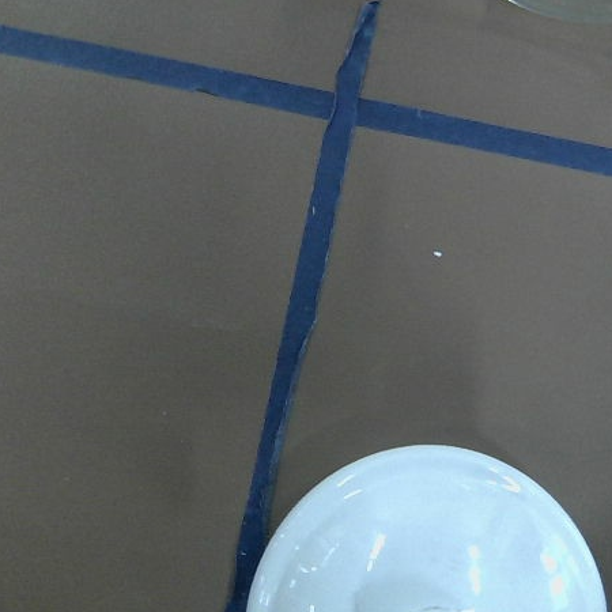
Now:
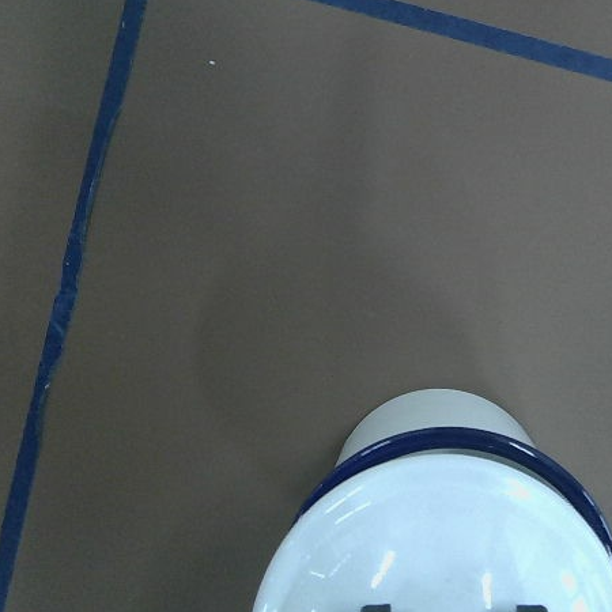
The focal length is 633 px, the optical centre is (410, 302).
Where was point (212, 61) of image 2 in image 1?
[438, 252]
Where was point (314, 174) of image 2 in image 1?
[587, 391]
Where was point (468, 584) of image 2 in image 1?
out of view
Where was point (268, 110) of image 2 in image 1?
[518, 310]
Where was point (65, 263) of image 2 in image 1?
[244, 551]
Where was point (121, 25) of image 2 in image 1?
[310, 211]
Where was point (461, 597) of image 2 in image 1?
out of view
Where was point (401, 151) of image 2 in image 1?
out of view
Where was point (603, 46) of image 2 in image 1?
out of view
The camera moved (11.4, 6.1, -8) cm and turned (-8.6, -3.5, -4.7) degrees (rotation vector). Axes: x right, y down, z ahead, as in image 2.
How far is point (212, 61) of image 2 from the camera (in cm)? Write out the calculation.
Same point in image 1: (438, 252)
Lens distortion: small
With the camera's turn undone = (438, 252) rotated by (8.6, 3.5, 4.7) degrees = (486, 158)
Shift in x = 486 - 212 = 274 px
Pixels from centre = 486 - 410 = 76 px
Depth = (focal length * move right - pixels from centre * move ahead) / shift = (633 * 11.4 - 76 * (-8)) / 274 = (7216.2 - (-608)) / 274 = 7824.2 / 274 = 28.6 cm
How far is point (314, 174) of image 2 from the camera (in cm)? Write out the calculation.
Same point in image 1: (587, 391)
Lens distortion: small
With the camera's turn undone = (587, 391) rotated by (8.6, 3.5, 4.7) degrees = (623, 312)
Shift in x = 623 - 314 = 309 px
Pixels from centre = 623 - 410 = 213 px
Depth = (focal length * move right - pixels from centre * move ahead) / shift = (633 * 11.4 - 213 * (-8)) / 309 = (7216.2 - (-1704)) / 309 = 8920.2 / 309 = 28.9 cm
